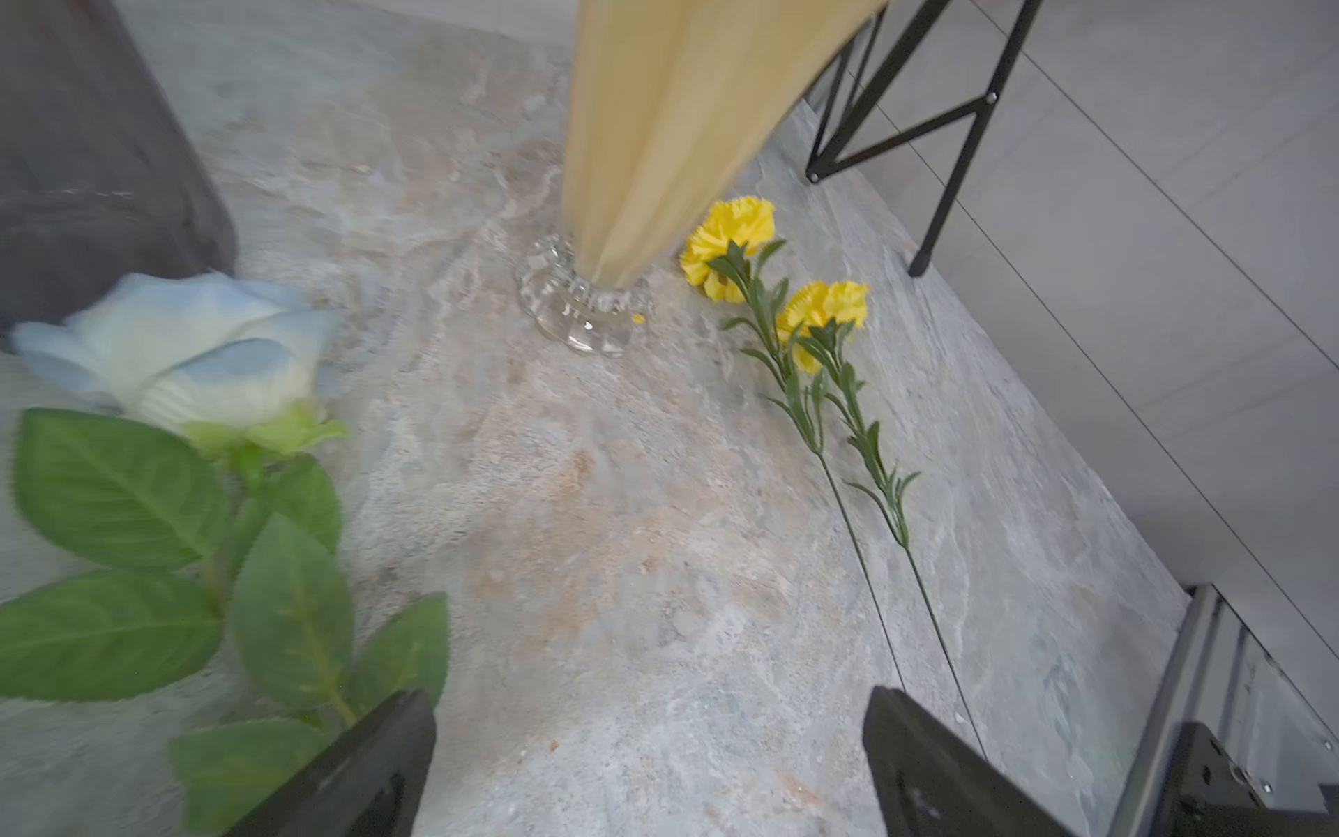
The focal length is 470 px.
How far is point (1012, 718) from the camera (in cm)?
28.9
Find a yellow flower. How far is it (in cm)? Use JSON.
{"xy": [741, 222], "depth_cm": 32.8}
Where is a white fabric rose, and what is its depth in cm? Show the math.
Location: (202, 350)
Edge pixels: (155, 424), (185, 279)
Span in the image = √((185 − 155)² + (424 − 279)²) = 148 px
True span ≈ 4.5 cm
Distance = focal length × true span / span in the image = 470 × 4.5 / 148 = 14.3 cm
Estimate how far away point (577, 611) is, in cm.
21.1
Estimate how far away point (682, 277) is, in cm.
34.8
